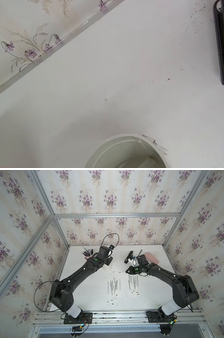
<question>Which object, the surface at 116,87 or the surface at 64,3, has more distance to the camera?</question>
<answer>surface at 64,3</answer>
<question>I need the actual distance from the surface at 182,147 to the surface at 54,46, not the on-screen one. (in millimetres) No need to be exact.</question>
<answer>333</answer>
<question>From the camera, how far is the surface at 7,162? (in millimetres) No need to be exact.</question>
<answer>379</answer>
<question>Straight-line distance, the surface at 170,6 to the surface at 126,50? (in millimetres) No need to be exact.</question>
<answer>114</answer>
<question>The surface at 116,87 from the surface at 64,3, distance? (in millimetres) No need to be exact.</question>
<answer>198</answer>
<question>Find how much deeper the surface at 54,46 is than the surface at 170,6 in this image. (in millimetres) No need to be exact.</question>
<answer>77</answer>
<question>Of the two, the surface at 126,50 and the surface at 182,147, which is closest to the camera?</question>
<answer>surface at 182,147</answer>
